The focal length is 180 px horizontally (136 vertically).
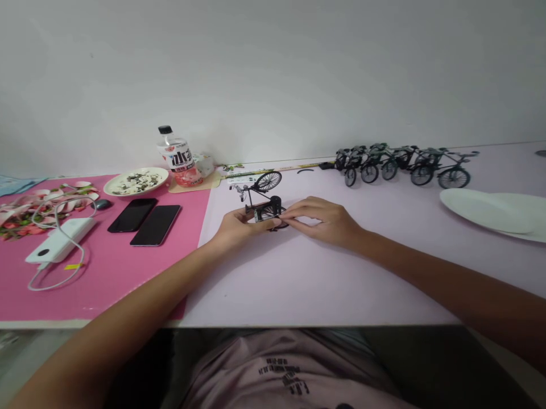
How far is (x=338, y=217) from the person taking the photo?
0.960 ft

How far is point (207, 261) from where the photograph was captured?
27.3 centimetres

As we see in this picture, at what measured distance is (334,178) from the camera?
1.942 ft

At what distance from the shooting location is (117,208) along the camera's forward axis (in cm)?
46.8

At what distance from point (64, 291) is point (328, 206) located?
526mm

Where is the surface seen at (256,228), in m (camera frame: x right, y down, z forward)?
(-0.029, 0.054, 0.307)

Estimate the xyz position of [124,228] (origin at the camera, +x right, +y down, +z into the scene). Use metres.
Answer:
(-0.375, 0.081, 0.397)

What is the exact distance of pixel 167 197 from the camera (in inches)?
20.12

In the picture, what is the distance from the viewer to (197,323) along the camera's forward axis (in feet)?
0.825

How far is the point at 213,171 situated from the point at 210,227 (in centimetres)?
32.0

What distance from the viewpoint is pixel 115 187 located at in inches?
19.59

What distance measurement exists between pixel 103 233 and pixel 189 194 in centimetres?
25.6

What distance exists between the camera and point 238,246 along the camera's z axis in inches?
11.88

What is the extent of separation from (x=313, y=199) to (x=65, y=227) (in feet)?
1.912

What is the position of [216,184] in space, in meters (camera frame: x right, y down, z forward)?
(-0.184, -0.087, 0.562)

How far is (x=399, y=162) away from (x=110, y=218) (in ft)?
2.846

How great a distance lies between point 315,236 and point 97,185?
834 mm

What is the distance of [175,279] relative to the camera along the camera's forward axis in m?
0.249
